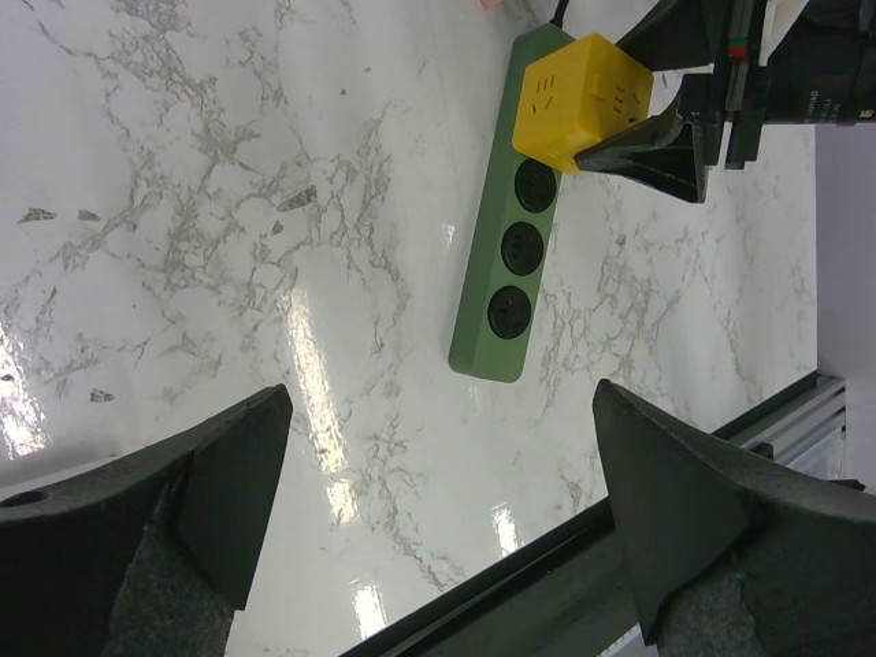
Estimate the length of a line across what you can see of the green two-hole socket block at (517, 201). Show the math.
Physical size ≈ 5.3 cm
Edge pixels: (482, 194), (554, 209)
Size in pixels = sqrt((554 - 482)^2 + (209 - 194)^2) = 74 px
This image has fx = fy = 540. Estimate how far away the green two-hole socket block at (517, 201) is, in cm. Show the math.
Distance from the camera = focal length * physical size / size in pixels = 540 * 5.3 / 74 = 38.7 cm
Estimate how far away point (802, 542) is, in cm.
6.2
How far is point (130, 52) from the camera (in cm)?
26.2
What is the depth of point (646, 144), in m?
0.277
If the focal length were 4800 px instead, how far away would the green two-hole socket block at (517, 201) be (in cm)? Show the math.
Distance from the camera = focal length * physical size / size in pixels = 4800 * 5.3 / 74 = 343.8 cm
